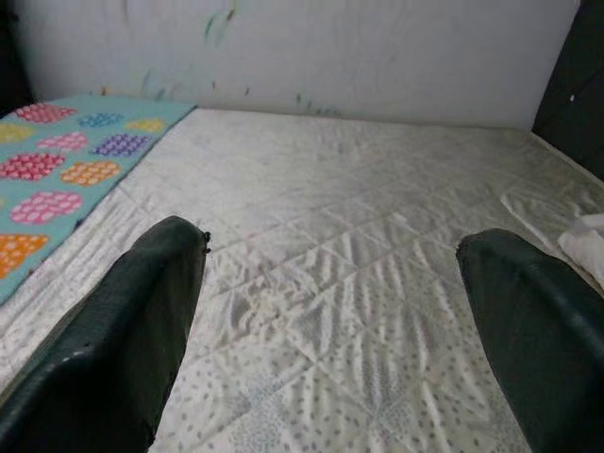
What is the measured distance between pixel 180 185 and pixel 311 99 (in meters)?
0.669

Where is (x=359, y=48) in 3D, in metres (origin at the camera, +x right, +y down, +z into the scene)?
(0.185, -0.573, 1.265)

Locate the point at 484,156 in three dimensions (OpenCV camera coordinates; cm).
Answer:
(53.6, -19.5, 113.2)

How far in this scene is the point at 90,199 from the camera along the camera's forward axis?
0.807 metres

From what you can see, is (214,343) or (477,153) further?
(477,153)

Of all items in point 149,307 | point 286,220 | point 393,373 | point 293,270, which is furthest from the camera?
point 286,220

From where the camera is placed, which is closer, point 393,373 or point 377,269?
point 393,373

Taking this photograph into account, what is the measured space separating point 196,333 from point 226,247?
7.82 inches

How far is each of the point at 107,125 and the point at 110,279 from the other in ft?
4.113

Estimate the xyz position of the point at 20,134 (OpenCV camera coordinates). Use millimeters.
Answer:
(-775, -240, 1049)

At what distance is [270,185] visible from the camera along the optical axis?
90.1cm

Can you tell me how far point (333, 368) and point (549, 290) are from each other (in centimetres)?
45.5

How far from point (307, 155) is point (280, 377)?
699 mm

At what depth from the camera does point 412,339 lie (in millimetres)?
538

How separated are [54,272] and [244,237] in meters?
0.314

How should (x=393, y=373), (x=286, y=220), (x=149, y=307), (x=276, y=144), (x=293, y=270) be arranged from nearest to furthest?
(x=149, y=307) → (x=393, y=373) → (x=293, y=270) → (x=286, y=220) → (x=276, y=144)

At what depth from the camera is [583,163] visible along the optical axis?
109.0 cm

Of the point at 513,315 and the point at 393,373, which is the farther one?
the point at 393,373

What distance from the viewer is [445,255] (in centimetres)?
71.1

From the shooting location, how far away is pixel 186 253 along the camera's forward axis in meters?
0.085

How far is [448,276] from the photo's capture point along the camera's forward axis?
25.94 inches

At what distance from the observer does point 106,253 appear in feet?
2.178

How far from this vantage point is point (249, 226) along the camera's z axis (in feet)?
2.477
